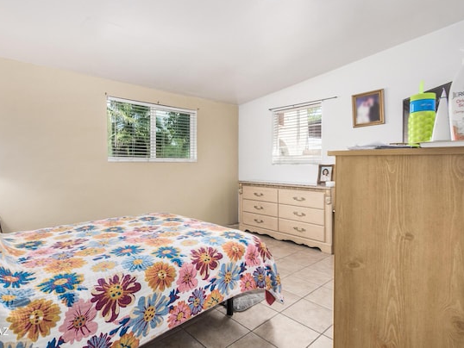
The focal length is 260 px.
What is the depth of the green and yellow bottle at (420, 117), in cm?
86.2
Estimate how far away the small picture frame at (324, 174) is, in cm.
355.9
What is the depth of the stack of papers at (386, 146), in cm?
89.4
